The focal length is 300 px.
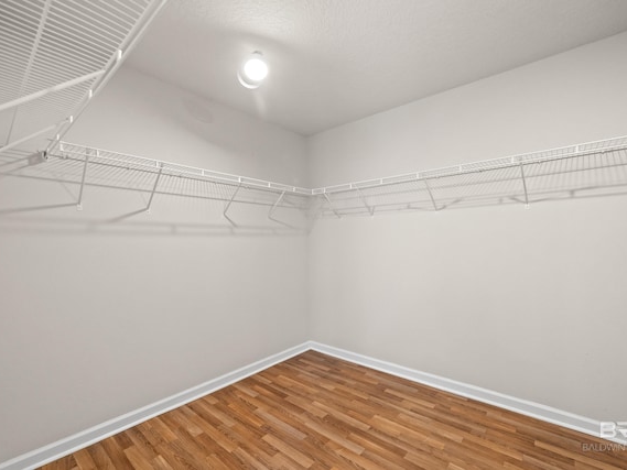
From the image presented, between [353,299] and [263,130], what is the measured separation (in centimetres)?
189

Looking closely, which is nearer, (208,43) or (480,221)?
(208,43)

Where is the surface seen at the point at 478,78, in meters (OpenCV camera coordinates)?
(1.25, -1.18, 2.20)

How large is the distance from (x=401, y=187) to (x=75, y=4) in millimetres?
2314

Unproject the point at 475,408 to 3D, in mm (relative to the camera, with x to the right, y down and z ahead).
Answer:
(1138, 1220, 2042)

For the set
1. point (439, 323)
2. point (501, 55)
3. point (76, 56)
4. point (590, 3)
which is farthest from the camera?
point (439, 323)

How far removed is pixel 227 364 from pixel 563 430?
2.38 m

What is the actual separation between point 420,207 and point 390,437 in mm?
1690

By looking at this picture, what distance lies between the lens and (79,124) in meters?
1.82

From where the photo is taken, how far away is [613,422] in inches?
67.0

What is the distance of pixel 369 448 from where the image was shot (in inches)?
66.5

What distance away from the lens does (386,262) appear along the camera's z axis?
270cm

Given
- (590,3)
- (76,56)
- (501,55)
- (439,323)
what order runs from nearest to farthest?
(76,56) → (590,3) → (501,55) → (439,323)

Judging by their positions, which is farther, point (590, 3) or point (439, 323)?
point (439, 323)

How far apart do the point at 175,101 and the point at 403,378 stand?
2902mm

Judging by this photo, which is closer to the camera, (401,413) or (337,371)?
(401,413)

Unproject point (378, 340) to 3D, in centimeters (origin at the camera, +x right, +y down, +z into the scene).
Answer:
(61, 99, 274)

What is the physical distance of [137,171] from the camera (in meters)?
2.03

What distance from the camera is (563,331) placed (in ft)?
6.10

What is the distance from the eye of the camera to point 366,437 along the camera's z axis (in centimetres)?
178

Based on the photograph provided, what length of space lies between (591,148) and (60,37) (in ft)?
8.48

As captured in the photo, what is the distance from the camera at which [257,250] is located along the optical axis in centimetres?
279

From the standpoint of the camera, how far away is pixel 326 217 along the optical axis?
3.17 m
